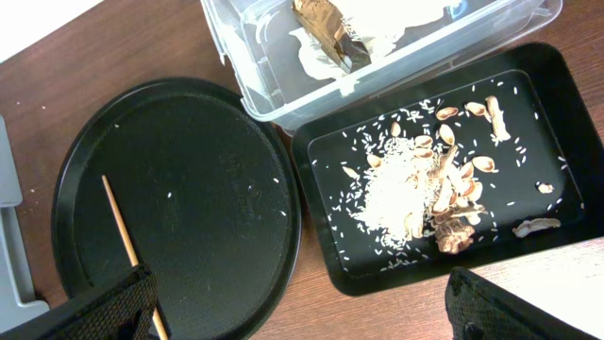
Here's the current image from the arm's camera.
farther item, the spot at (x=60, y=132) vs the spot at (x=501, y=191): the spot at (x=60, y=132)
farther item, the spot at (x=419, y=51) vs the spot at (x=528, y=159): the spot at (x=528, y=159)
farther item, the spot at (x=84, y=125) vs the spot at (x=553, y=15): the spot at (x=84, y=125)
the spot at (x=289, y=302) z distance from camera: 14.2 inches
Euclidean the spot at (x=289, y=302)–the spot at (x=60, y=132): 16.9 inches
